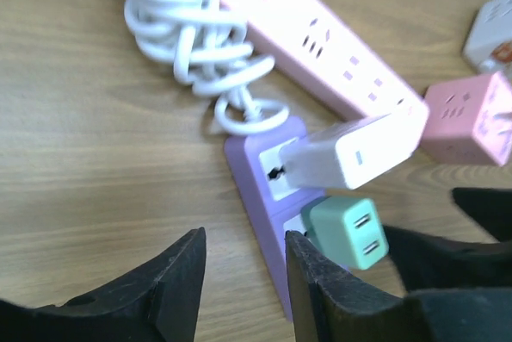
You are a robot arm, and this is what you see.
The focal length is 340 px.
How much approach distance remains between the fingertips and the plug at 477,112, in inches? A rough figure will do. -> 5
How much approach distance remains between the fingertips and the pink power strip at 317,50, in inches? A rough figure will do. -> 6
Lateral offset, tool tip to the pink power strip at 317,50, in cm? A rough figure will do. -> 5 right
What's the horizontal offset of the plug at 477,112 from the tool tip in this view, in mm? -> 181 right
